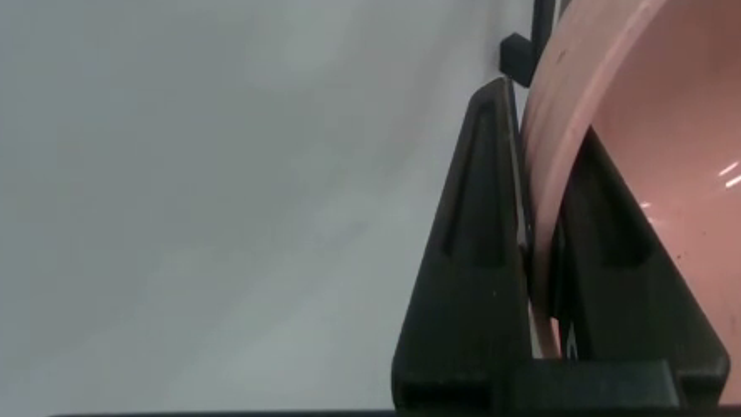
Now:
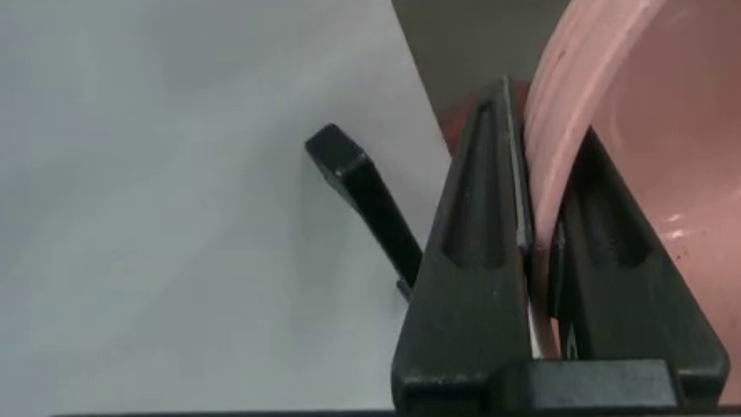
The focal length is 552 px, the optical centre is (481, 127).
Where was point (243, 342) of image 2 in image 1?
[416, 52]
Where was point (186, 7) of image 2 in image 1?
out of view
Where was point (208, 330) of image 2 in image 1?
[406, 26]
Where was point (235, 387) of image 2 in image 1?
[394, 94]
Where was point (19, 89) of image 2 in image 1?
out of view
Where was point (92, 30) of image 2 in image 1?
out of view
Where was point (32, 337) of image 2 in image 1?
out of view
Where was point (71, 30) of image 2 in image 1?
out of view
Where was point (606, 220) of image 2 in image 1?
on the gripper
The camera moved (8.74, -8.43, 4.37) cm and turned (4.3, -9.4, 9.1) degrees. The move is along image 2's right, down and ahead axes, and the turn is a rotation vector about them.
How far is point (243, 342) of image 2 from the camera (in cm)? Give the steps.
In image 1: (416, 52)
Lens distortion: small
Corrected for the turn = (416, 52) rotated by (-4.3, 9.4, -9.1) degrees = (499, 98)
Parallax in x = 499 − 243 = 256 px
Pixels from centre = 499 − 481 = 18 px
Depth = (focal length × move right − pixels from centre × move ahead) / parallax = (552 × 8.74 − 18 × 4.37) / 256 = (4824.48 − 78.66) / 256 = 4745.82 / 256 = 18.5 cm
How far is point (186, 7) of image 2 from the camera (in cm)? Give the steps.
In image 1: out of view, so can't triangulate
Depth by eye ≈ 12.5 cm
